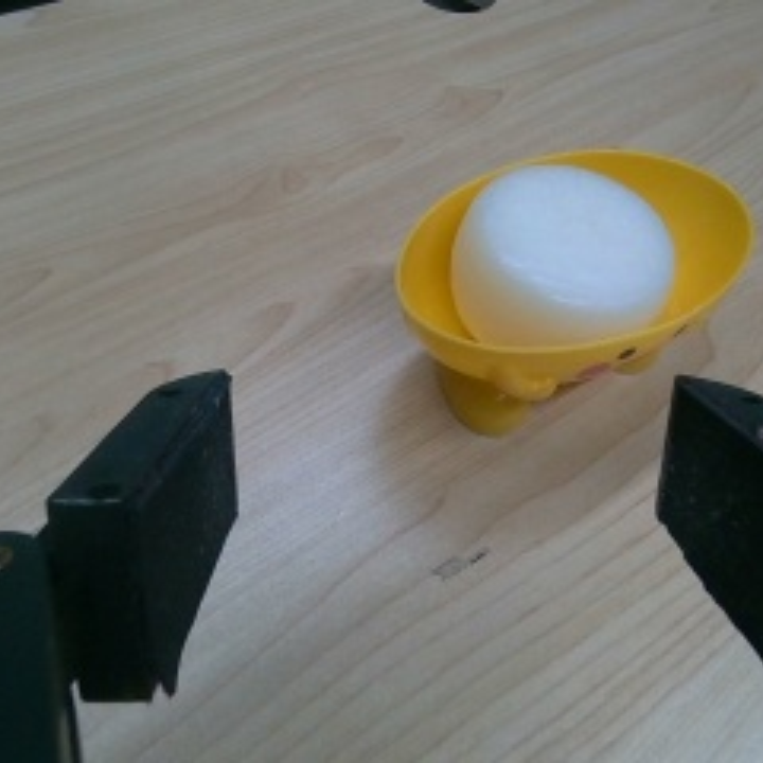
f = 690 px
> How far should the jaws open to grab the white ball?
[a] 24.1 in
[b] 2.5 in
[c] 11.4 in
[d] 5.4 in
b
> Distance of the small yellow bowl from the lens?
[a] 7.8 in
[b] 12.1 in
a
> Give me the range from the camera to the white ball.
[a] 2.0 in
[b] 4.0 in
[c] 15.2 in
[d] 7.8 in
d
